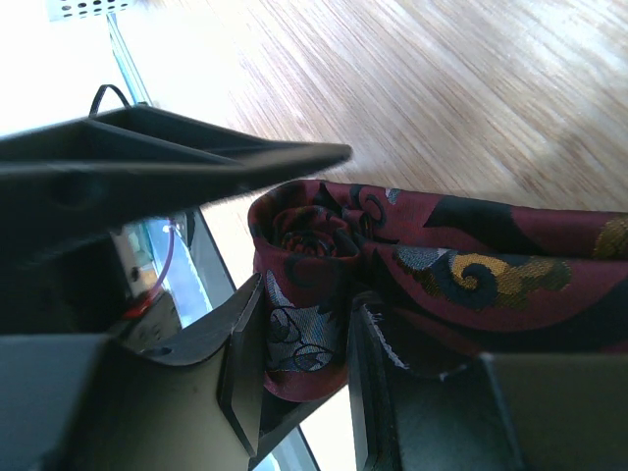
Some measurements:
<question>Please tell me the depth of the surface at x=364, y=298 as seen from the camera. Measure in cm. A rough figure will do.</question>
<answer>Roughly 11 centimeters from the viewpoint.</answer>
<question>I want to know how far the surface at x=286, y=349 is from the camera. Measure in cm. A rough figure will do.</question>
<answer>Close to 12 centimeters.</answer>
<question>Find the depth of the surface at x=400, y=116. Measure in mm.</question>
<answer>Approximately 118 millimeters.</answer>
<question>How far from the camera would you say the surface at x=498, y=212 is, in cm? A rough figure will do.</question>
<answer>Approximately 9 centimeters.</answer>
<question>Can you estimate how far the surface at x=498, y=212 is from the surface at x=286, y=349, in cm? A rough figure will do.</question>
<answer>Around 7 centimeters, point to point.</answer>
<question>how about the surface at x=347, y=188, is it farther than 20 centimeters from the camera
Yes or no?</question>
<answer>no</answer>
